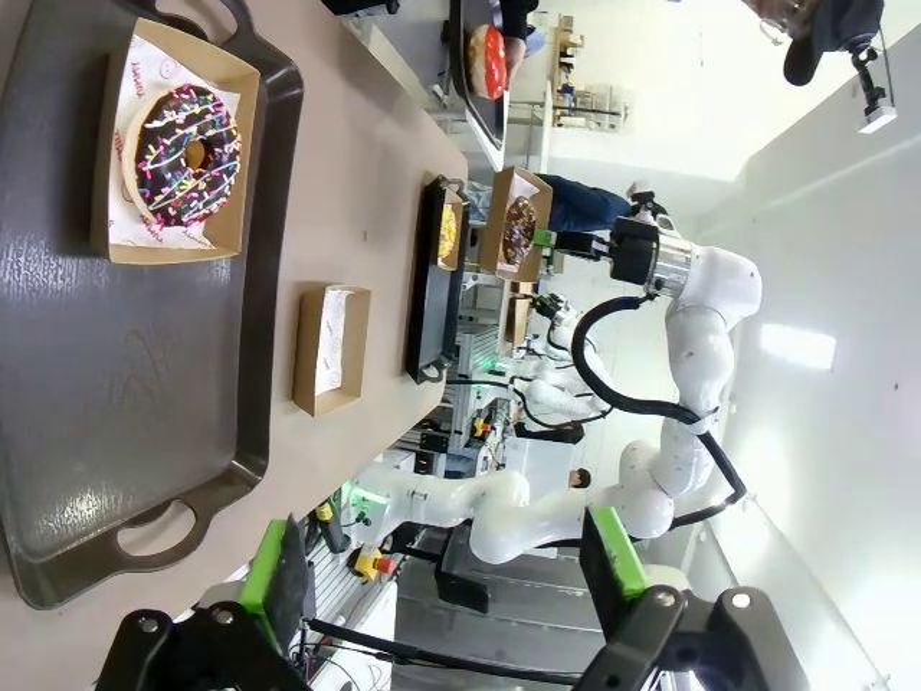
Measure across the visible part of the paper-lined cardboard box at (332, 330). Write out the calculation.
Real size ≈ 15.6 cm
Edges: (325, 413), (337, 284)
Size in pixels = √((337 − 325)² + (413 − 284)²) = 130 px
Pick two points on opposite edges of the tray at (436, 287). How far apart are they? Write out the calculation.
Real size ≈ 39.7 cm
Edges: (425, 381), (449, 180)
Size in pixels = √((449 − 425)² + (381 − 180)²) = 202 px
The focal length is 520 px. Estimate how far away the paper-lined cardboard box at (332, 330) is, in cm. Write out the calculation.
Depth = focal length × real size ÷ size in pixels = 520 × 15.6 ÷ 130 = 62.4 cm
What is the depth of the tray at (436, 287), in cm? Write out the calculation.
Depth = focal length × real size ÷ size in pixels = 520 × 39.7 ÷ 202 = 102.2 cm
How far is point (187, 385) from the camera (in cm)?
38.1
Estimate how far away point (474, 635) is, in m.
3.757
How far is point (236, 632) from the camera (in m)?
0.086
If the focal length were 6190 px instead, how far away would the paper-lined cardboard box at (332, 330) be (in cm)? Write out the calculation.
Depth = focal length × real size ÷ size in pixels = 6190 × 15.6 ÷ 130 = 742.8 cm
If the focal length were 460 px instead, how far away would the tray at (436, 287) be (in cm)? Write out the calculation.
Depth = focal length × real size ÷ size in pixels = 460 × 39.7 ÷ 202 = 90.4 cm
